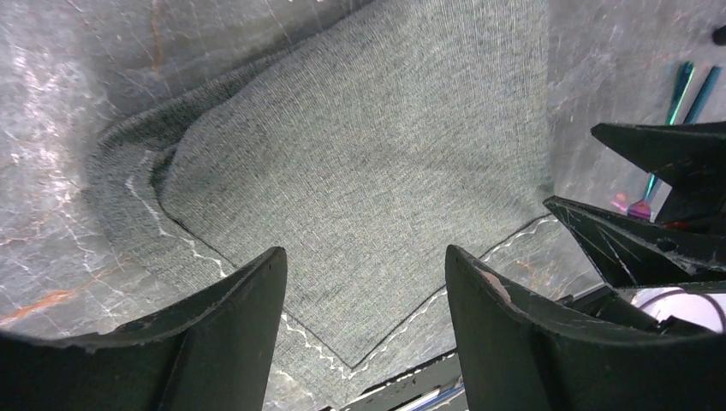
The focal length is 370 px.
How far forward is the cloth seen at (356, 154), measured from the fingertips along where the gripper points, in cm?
7.5
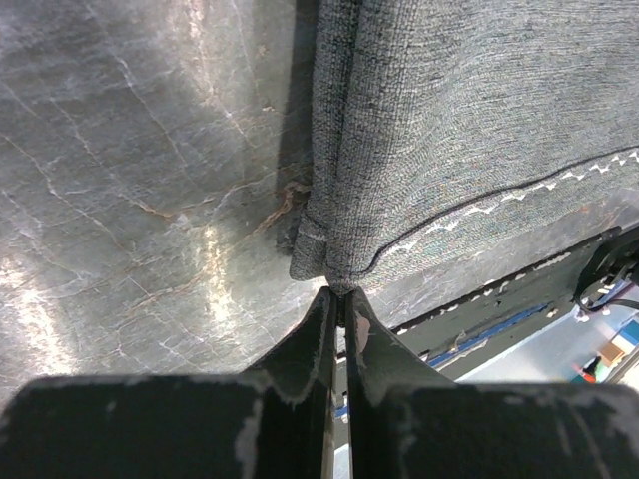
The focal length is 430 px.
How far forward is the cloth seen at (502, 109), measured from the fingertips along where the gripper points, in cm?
5.9
